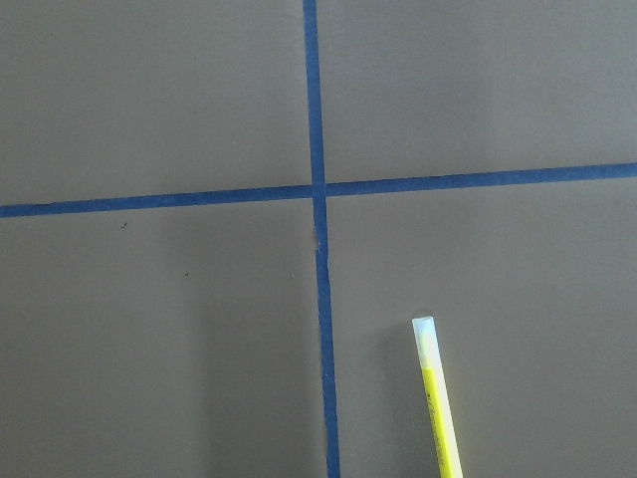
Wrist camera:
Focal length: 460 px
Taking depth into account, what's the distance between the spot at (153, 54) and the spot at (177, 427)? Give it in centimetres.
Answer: 29.9 centimetres
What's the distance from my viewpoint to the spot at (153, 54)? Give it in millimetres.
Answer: 366 millimetres
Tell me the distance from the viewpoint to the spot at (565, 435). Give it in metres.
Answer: 0.341 metres
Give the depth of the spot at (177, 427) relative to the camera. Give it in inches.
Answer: 14.5 inches
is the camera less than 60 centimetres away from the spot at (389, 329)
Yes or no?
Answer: yes
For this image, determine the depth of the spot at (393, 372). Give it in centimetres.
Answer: 35.3 centimetres
